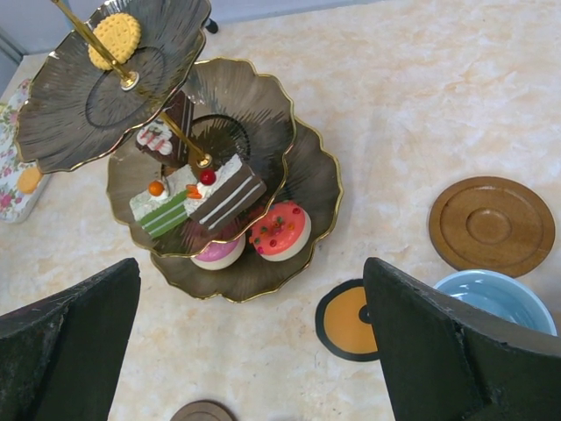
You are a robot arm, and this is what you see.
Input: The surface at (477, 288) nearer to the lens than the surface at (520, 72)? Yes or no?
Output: yes
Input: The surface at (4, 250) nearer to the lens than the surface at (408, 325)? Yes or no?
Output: no
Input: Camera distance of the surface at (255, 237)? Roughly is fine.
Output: roughly 42cm
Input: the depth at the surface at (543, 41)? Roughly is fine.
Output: roughly 47cm
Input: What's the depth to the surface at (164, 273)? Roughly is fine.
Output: roughly 43cm
